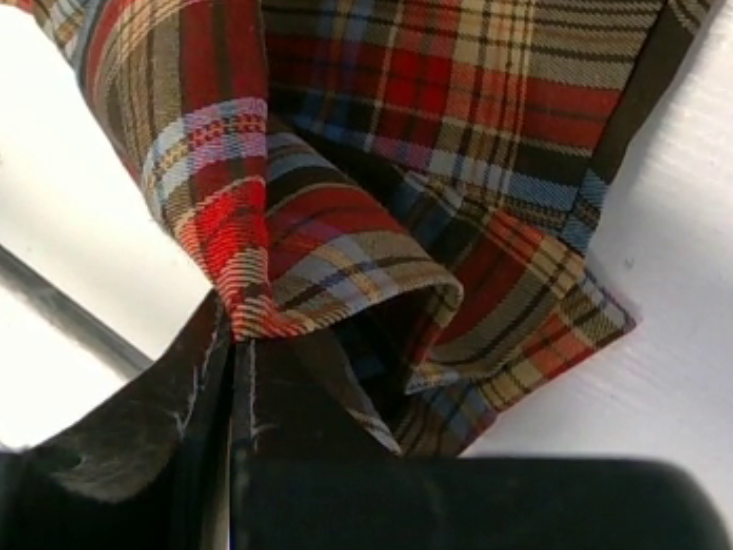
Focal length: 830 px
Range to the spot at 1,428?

17.3in

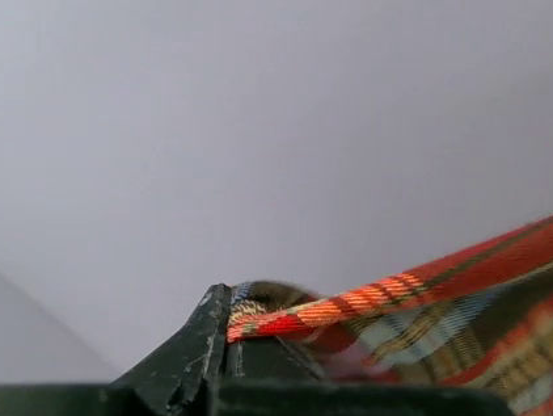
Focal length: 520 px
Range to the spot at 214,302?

5.1in

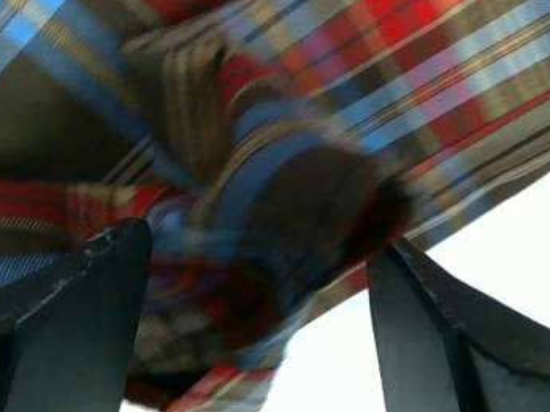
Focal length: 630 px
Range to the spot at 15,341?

3.2in

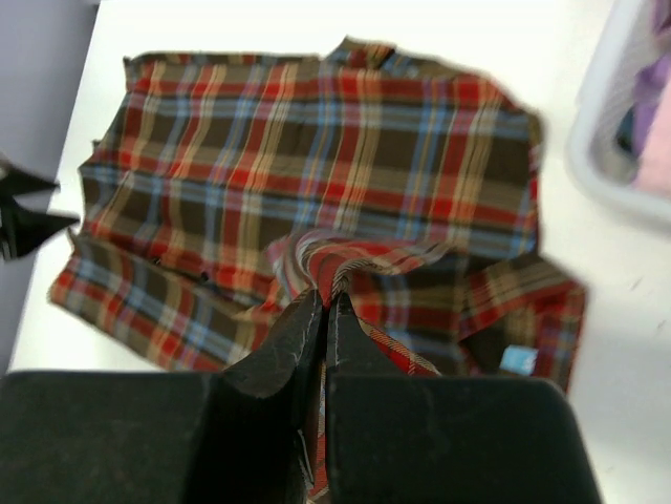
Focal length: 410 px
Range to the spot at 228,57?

21.2in

